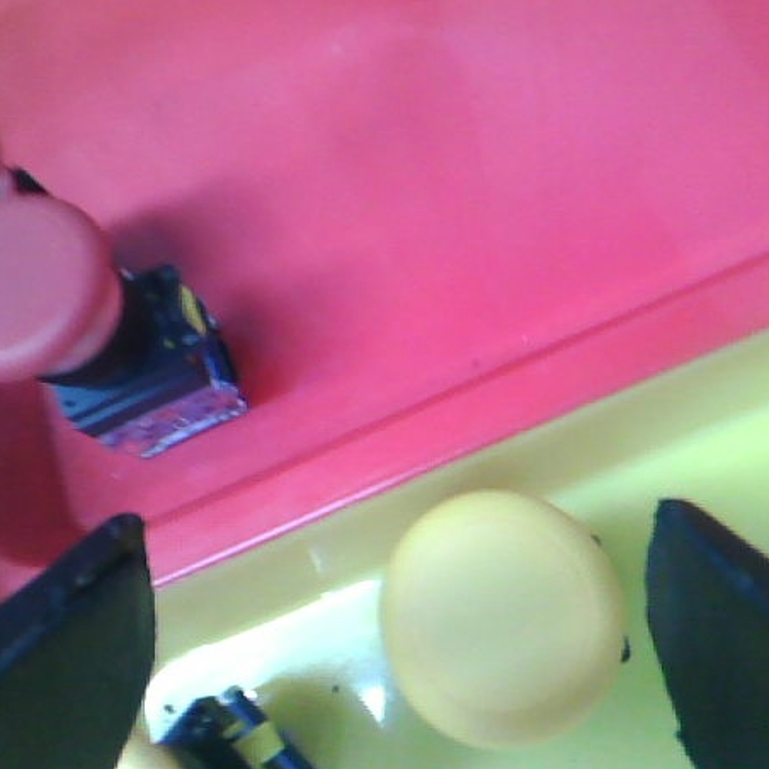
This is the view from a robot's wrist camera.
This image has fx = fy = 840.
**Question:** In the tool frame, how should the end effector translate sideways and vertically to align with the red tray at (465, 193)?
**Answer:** 0.016 meters to the right; 0.027 meters up

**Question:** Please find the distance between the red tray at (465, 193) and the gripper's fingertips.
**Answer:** 0.146 meters

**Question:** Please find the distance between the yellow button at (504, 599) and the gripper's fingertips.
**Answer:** 0.022 meters

